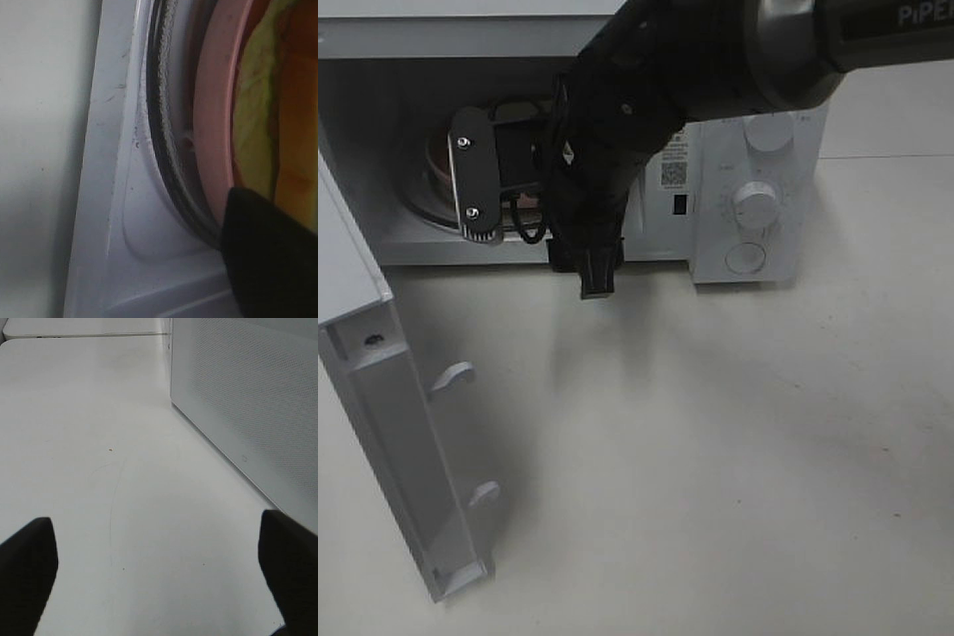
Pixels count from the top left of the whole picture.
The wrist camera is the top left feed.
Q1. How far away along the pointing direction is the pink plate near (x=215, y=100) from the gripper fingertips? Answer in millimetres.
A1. 76 mm

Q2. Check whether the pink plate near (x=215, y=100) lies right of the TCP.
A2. yes

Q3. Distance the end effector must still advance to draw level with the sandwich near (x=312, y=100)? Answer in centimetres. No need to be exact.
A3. 9 cm

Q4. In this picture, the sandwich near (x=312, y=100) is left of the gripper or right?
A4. right

